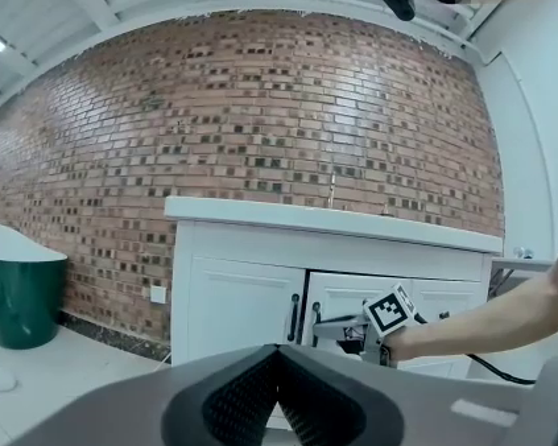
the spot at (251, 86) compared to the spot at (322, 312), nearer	the spot at (322, 312)
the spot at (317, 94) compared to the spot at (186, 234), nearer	the spot at (186, 234)
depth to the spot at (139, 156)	1020 millimetres
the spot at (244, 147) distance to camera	1016 millimetres
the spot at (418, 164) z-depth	1016 millimetres
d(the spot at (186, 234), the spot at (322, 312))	397 millimetres
